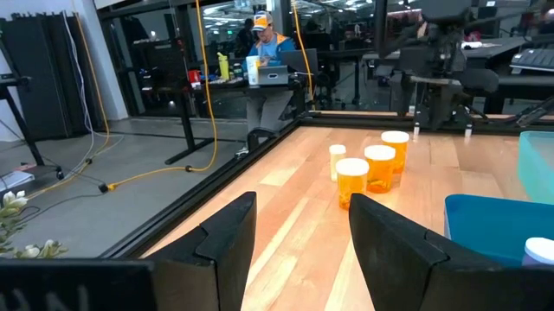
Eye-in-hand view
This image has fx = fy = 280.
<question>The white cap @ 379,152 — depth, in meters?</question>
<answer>0.428 meters.</answer>
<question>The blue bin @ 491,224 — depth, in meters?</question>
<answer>0.293 meters.</answer>
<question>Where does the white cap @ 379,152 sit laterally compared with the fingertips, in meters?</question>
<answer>0.142 meters to the right.</answer>
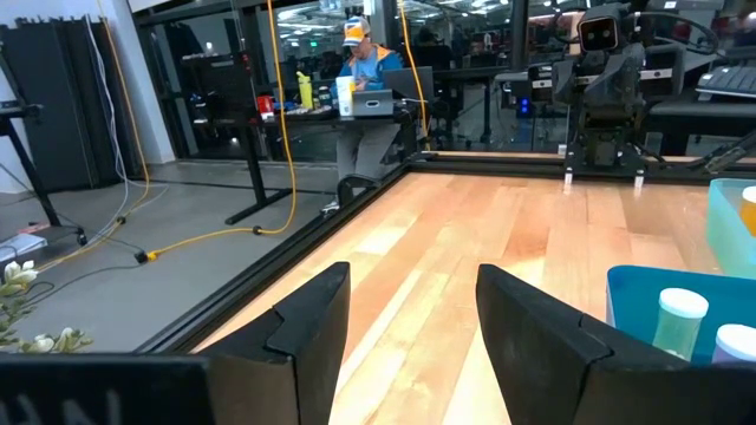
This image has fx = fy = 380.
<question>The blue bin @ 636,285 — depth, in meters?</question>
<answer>0.297 meters.</answer>
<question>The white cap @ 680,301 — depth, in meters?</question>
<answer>0.251 meters.</answer>
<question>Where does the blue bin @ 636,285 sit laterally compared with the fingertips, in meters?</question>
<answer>0.189 meters to the right.</answer>
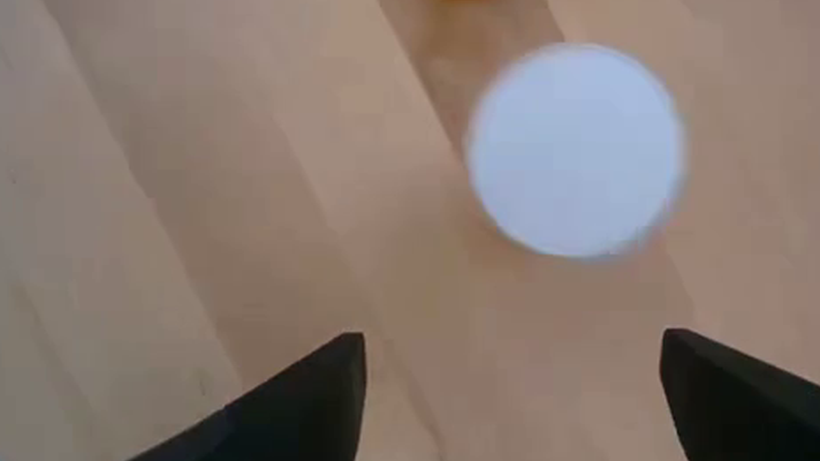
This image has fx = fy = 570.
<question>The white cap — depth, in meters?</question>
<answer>0.128 meters.</answer>
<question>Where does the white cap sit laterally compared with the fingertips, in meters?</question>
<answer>0.014 meters to the right.</answer>
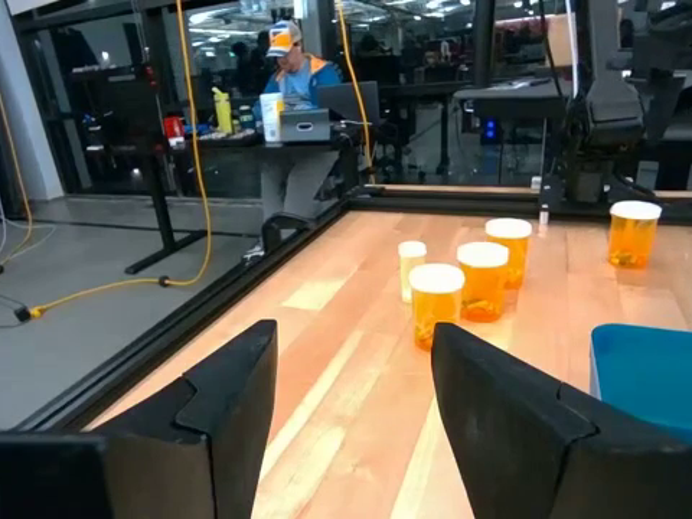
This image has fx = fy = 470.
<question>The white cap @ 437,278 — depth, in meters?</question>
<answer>0.389 meters.</answer>
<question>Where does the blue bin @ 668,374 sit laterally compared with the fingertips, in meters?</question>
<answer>0.213 meters to the right.</answer>
